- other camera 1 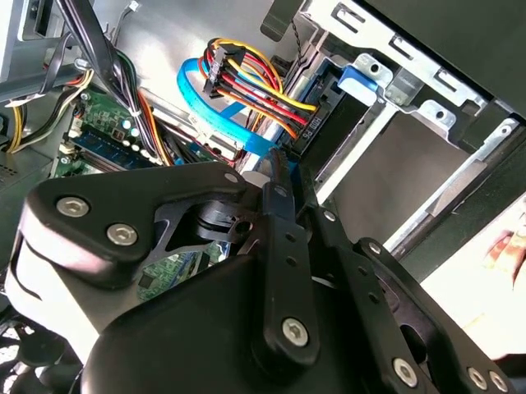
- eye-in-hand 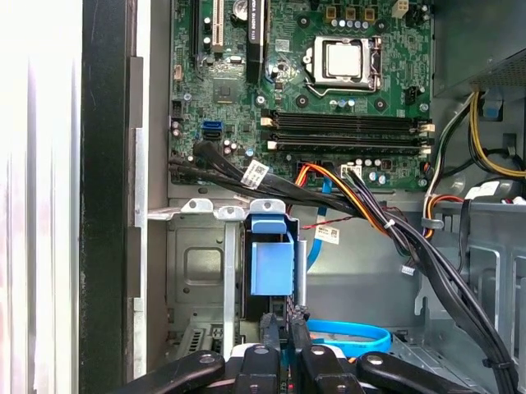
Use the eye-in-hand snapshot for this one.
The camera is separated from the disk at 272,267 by 16.2 centimeters.
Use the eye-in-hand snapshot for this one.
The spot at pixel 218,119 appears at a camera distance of 29.6 centimeters.
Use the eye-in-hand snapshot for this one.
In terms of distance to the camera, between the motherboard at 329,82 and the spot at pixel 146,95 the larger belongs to the motherboard at 329,82.
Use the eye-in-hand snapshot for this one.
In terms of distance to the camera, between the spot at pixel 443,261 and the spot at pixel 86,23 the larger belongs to the spot at pixel 443,261.
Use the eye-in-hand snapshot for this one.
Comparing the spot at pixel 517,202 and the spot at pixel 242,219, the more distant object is the spot at pixel 517,202.
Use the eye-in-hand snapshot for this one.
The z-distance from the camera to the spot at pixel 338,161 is 29.8 centimeters.
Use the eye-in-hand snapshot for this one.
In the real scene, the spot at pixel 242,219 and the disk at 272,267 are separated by 2.8 centimeters, point to point.
